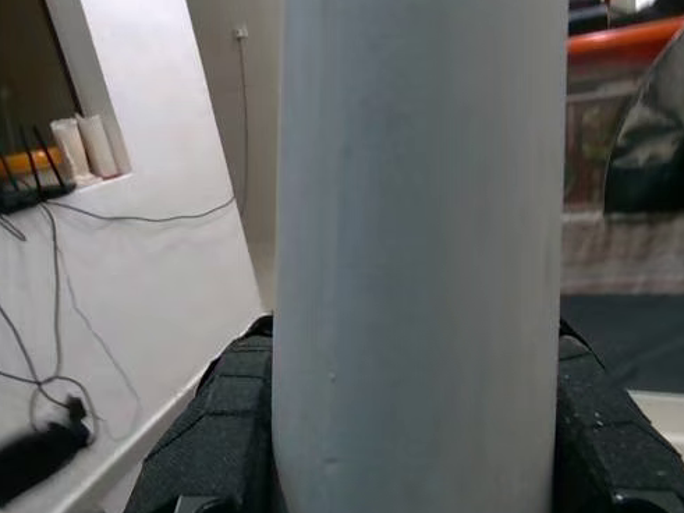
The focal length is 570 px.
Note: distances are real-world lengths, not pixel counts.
Compute the norm of the vector from the spot at (302, 110) to the spot at (424, 310). Reply in plain English.
distance from the spot at (302, 110) to the spot at (424, 310) is roughly 26 millimeters
Could you estimate how far the spot at (302, 110) is from the camera? Reply in plain English.
Along the camera's viewing axis, the spot at (302, 110) is 64 millimeters out.
Estimate the distance between the camera and the spot at (319, 448). Reply in plain English.
The distance between the lens and the spot at (319, 448) is 62 millimeters.
